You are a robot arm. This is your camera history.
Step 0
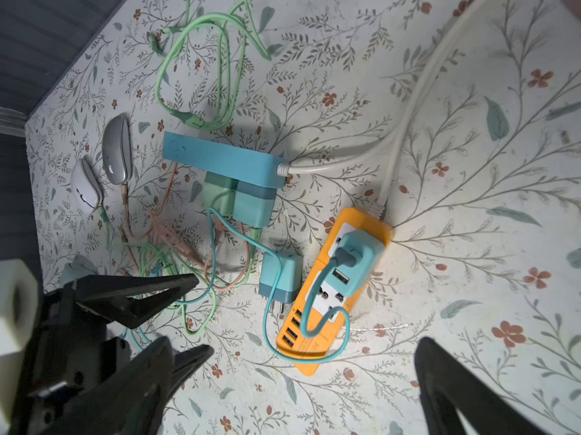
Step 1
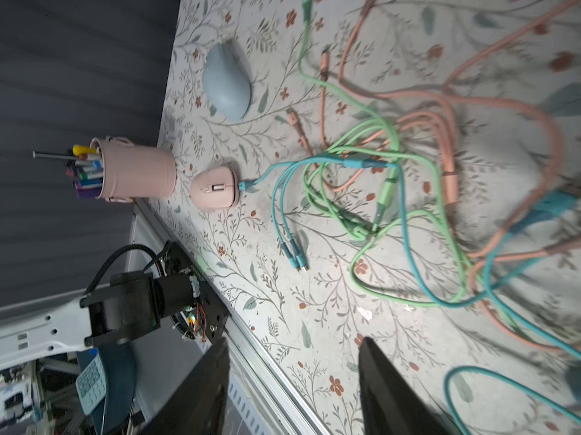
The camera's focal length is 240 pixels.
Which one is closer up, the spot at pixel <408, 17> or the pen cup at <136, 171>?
the spot at pixel <408, 17>
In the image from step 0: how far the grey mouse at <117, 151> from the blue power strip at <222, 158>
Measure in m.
0.260 m
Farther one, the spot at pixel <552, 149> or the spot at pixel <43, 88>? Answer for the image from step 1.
the spot at pixel <43, 88>
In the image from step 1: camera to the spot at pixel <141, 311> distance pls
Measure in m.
0.349 m
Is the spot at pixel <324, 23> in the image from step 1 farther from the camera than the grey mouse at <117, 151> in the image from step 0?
no
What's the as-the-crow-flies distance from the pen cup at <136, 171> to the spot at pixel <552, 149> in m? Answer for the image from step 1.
0.518 m
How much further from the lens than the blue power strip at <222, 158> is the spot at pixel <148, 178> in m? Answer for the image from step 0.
0.144 m
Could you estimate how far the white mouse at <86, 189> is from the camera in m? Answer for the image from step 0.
0.456 m
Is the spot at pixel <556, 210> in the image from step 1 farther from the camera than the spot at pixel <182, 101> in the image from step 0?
no
